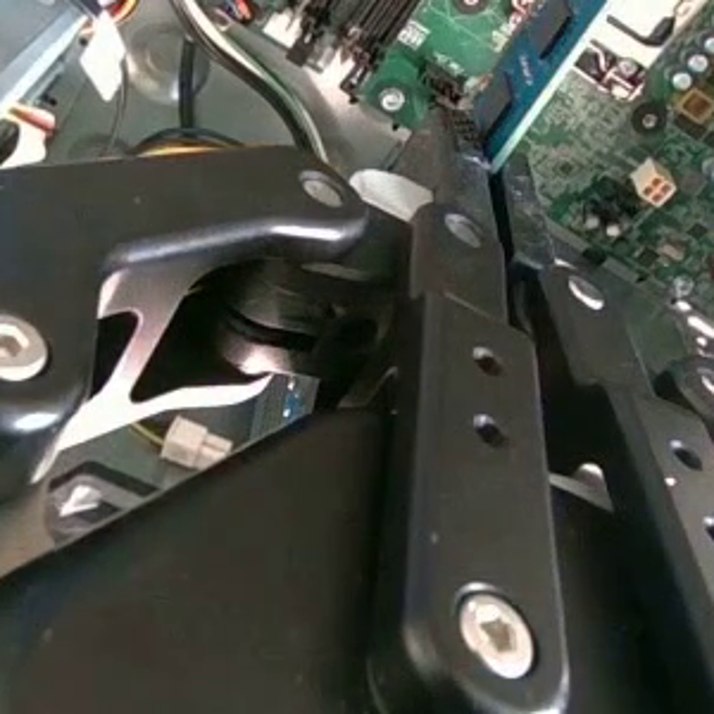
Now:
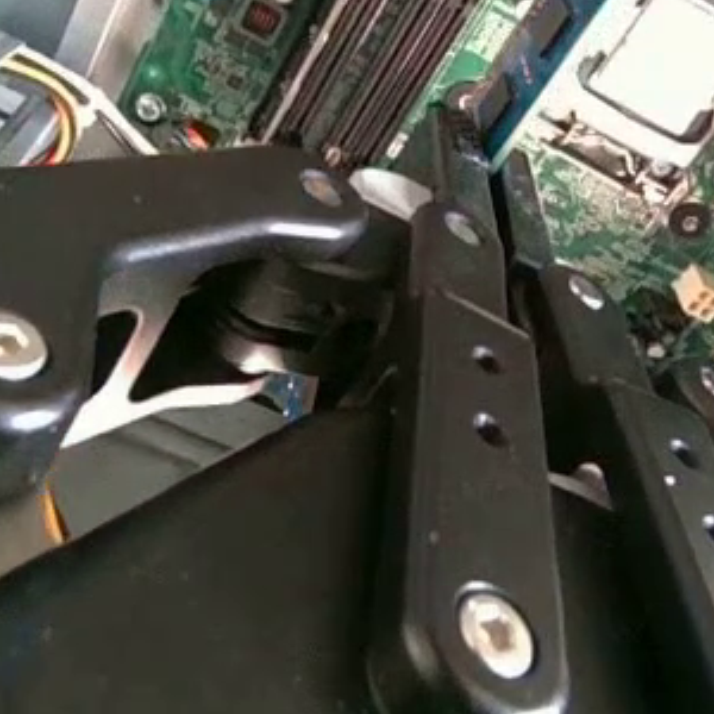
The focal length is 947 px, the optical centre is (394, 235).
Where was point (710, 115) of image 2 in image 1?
[671, 23]
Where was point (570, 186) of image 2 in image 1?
hidden
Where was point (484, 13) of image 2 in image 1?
out of view
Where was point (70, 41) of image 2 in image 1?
out of view
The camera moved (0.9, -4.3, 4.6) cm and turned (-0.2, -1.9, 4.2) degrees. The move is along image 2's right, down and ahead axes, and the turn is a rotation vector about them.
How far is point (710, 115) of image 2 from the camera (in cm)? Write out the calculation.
Same point in image 1: (671, 23)
Lens distortion: small
Corrected for the turn = (671, 23) rotated by (0.2, 1.9, -4.2) degrees = (689, -4)
Shift in y = -4 − 115 = -119 px
Pixels from centre = -4 − 235 = -239 px
Depth = (focal length × move down − pixels from centre × move ahead) / shift = (947 × (-4.3) − (-239) × 4.6) / (-119) = (-4072.1 − (-1099.4)) / (-119) = -2972.7 / (-119) = 25.0 cm
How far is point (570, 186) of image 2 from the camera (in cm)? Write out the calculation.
Same point in image 1: hidden, so can't triangulate
Depth ≈ 26.5 cm
